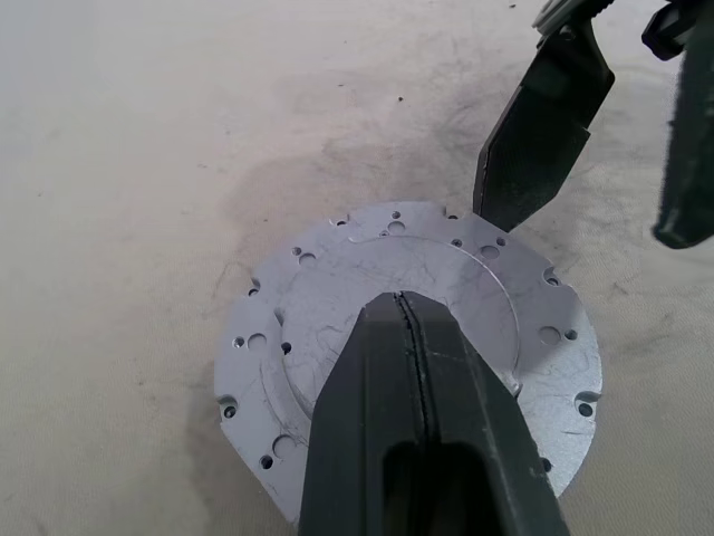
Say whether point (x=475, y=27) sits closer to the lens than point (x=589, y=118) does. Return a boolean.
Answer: false
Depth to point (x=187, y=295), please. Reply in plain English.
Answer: From the lens, point (x=187, y=295) is about 15 cm away.
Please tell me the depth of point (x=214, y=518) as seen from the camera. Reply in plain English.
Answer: Measured from the camera, point (x=214, y=518) is 11 cm away.
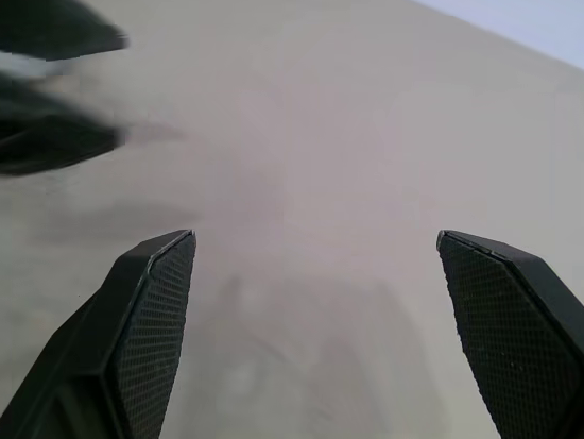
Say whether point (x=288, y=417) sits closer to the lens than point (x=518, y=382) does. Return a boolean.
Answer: false
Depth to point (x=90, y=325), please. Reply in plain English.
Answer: From the lens, point (x=90, y=325) is about 6 cm away.
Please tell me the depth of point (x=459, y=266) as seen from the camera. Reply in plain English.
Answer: Measured from the camera, point (x=459, y=266) is 9 cm away.
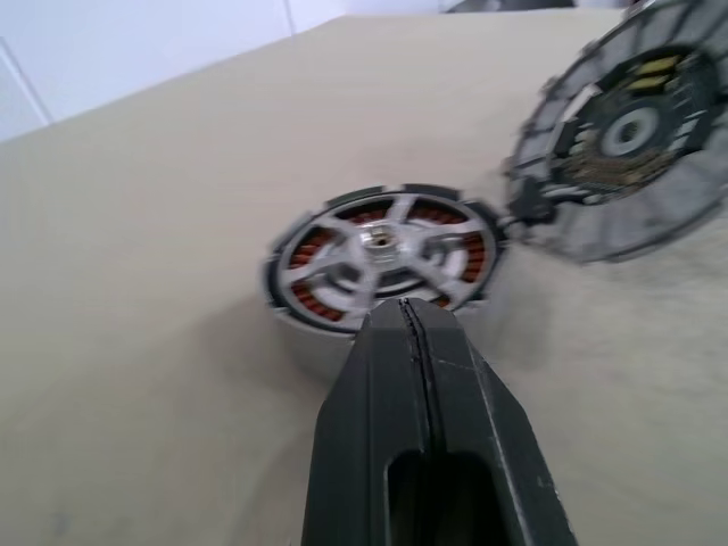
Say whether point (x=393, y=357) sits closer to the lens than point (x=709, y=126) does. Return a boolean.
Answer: true
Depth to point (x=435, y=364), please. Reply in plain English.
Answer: From the lens, point (x=435, y=364) is about 7 cm away.
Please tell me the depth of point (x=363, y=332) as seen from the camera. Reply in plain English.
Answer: Measured from the camera, point (x=363, y=332) is 8 cm away.
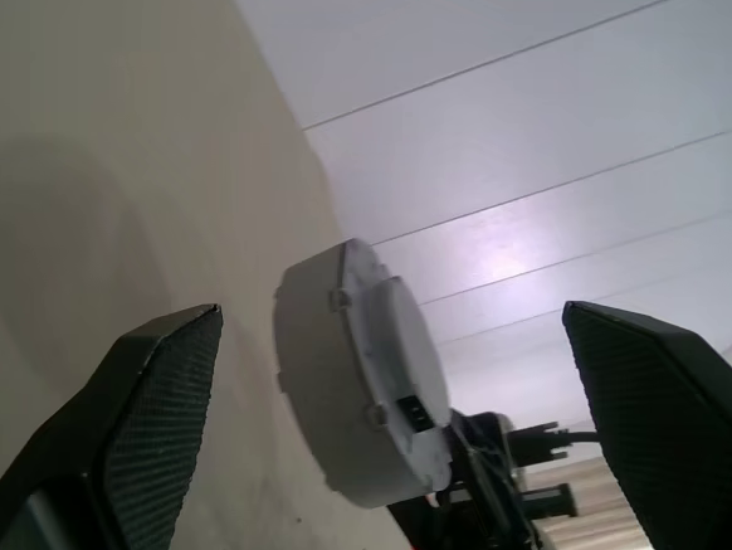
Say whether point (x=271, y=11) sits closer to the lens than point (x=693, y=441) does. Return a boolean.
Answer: false
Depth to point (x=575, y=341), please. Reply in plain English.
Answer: From the lens, point (x=575, y=341) is about 10 cm away.
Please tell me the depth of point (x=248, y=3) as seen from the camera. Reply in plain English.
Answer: Measured from the camera, point (x=248, y=3) is 56 cm away.
